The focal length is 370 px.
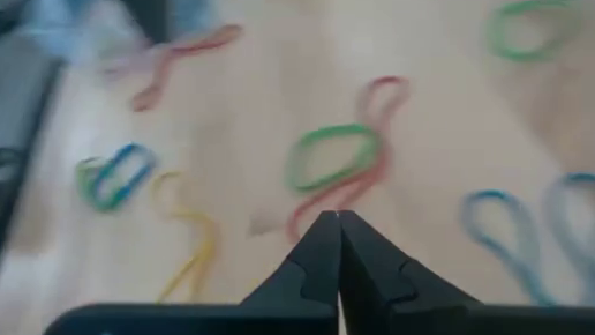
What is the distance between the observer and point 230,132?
31.4cm

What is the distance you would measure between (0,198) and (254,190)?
0.861 feet

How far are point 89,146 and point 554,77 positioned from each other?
400mm

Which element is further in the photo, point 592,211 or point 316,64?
point 316,64

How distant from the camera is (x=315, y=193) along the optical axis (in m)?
0.251

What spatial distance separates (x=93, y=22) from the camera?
0.542 meters

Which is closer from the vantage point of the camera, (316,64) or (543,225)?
(543,225)

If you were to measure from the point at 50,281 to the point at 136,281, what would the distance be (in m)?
0.085

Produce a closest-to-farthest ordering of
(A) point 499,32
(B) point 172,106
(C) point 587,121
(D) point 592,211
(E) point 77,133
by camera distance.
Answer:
(D) point 592,211, (C) point 587,121, (A) point 499,32, (B) point 172,106, (E) point 77,133

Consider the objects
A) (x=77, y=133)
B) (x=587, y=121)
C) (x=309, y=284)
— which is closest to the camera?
(x=309, y=284)

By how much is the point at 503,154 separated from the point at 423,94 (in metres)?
0.072

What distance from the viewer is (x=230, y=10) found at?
1.417 feet

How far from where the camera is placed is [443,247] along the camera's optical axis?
20.3cm

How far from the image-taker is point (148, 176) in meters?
0.317

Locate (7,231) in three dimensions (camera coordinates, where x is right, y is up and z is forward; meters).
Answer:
(-0.267, -0.059, 0.339)

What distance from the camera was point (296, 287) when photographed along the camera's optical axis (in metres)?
0.063

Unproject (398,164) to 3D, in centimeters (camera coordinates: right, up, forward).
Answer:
(6.5, 0.2, 24.3)

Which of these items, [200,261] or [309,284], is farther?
[200,261]

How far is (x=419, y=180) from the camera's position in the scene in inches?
9.11

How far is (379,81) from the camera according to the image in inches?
11.43

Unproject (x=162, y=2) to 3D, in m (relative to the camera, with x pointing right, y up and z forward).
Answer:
(-0.056, 0.068, 0.156)

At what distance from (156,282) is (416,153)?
0.195 metres

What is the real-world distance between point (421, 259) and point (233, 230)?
12.4cm
